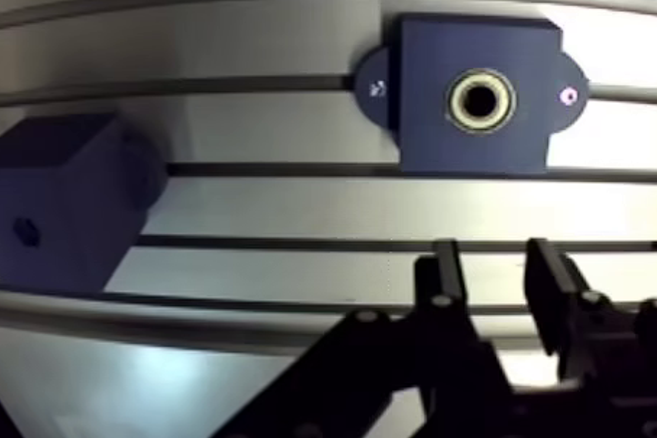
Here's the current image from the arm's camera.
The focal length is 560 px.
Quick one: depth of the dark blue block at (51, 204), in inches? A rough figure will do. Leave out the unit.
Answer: 9
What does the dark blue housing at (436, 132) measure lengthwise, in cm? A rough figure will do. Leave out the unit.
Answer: 12
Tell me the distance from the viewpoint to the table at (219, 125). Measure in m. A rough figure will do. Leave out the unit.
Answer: 0.29
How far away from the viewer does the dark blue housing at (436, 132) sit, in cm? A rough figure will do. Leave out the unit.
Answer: 26
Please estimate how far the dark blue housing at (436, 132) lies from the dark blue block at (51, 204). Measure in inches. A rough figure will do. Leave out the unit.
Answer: 8
